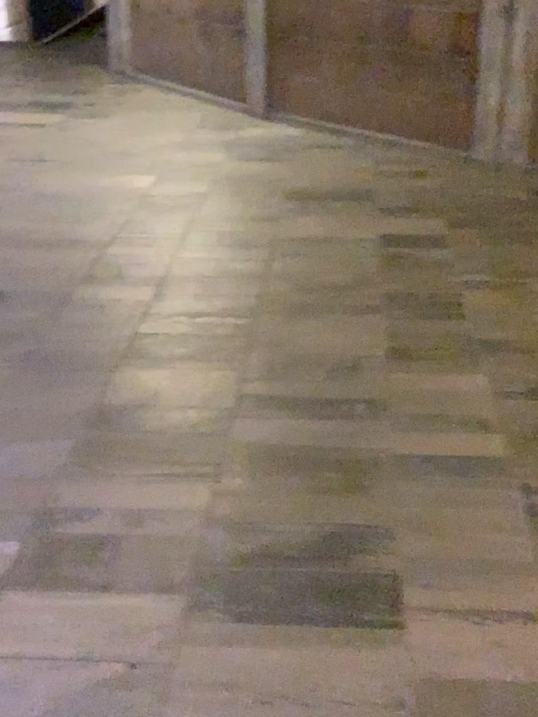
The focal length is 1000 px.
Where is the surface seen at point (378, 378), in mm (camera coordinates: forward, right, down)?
(3060, 336, 62)

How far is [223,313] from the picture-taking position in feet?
11.5

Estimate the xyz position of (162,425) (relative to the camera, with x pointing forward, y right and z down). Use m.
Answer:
(2.80, -0.29, 0.18)

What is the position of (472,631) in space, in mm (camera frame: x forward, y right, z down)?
(2009, 406, 544)

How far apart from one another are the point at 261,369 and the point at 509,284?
1172mm

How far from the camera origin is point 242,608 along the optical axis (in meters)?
2.09

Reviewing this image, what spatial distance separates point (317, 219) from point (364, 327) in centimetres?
118

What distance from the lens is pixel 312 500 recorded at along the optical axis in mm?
2466

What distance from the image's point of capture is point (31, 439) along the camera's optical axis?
2.73 m

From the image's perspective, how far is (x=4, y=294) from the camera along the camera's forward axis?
12.1 feet

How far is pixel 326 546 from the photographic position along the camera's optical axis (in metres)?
2.29

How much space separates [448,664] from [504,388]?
122 cm

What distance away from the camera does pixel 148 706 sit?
1850mm

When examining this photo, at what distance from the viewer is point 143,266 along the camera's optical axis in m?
3.92

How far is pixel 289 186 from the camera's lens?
4855 millimetres
